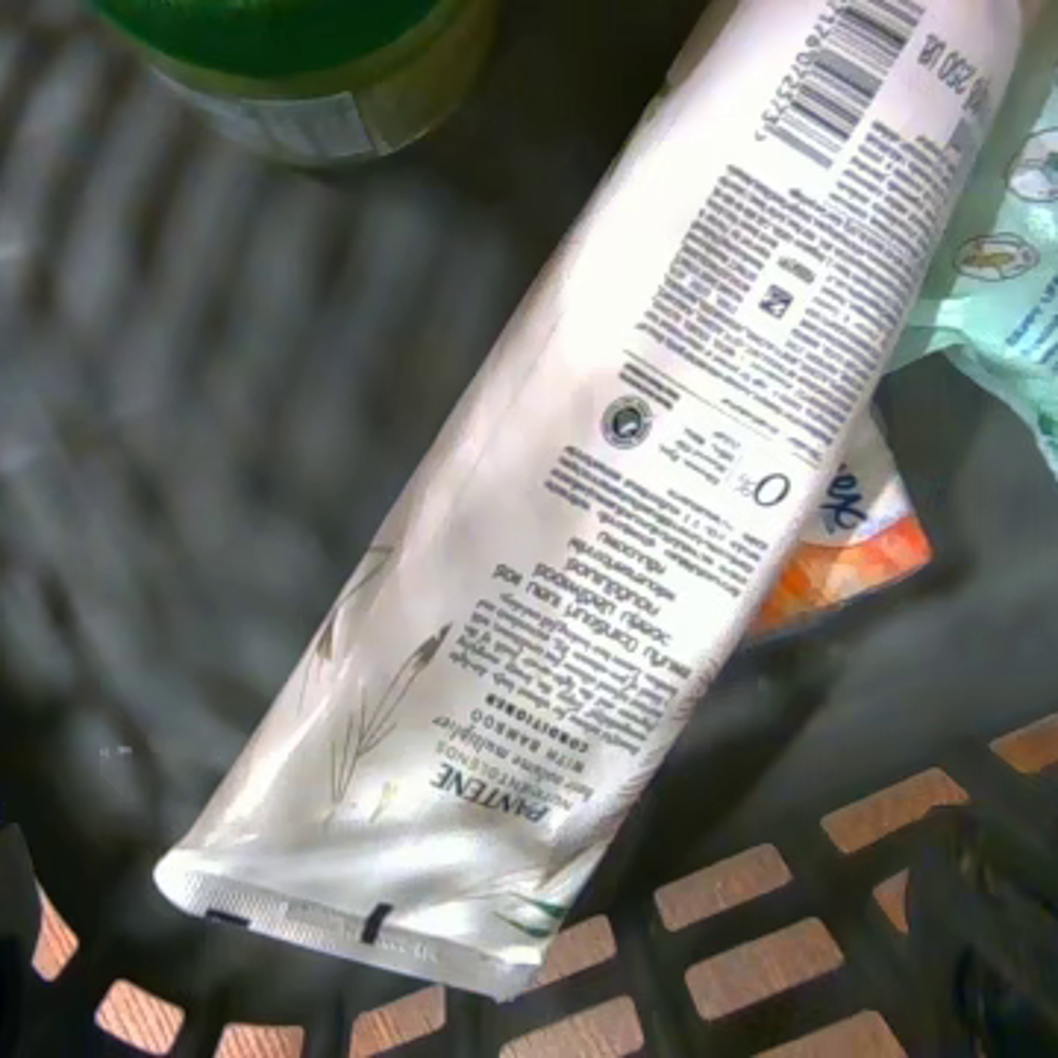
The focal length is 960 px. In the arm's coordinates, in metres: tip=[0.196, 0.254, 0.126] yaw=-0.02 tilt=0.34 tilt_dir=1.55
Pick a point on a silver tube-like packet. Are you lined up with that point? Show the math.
Silver tube-like packet: at (530, 630)
Where the gripper would land: (473, 707)
Offset right in the picture ≈ 0.009 m
Offset up in the picture ≈ 0.012 m
Picture right, in the arm's axes = (cos(yaw), sin(yaw)) = (cos(-0.02), sin(-0.02)) = (1.000, -0.020)
Picture up, in the arm's axes = (-sin(yaw), cos(yaw)) = (0.020, 1.000)
Move = offset right * picture right + offset up * picture up = 0.009 * (1.000, -0.020) + 0.012 * (0.020, 1.000) = (0.009, 0.012) m
Goal = tip + move = (0.196, 0.254) + (0.009, 0.012) = (0.205, 0.266) m
Length of the move = sqrt(0.009^2 + 0.012^2) = 0.015 m
Lined up (within 0.02 m)? 0.015 < 0.02, so yes
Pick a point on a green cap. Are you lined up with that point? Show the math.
Green cap: at (330, 42)
Where the gripper would land: (473, 707)
Offset right in the picture ≈ -0.020 m
Offset up in the picture ≈ 0.096 m
Picture right, in the arm's axes = (cos(yaw), sin(yaw)) = (cos(-0.02), sin(-0.02)) = (1.000, -0.020)
Picture up, in the arm's axes = (-sin(yaw), cos(yaw)) = (0.020, 1.000)
Move = offset right * picture right + offset up * picture up = -0.020 * (1.000, -0.020) + 0.096 * (0.020, 1.000) = (-0.018, 0.096) m
Goal = tip + move = (0.196, 0.254) + (-0.018, 0.096) = (0.178, 0.350) m
Length of the move = sqrt((-0.018)^2 + 0.096^2) = 0.098 m
Lined up (within 0.02 m)? 0.098 >= 0.02, so no
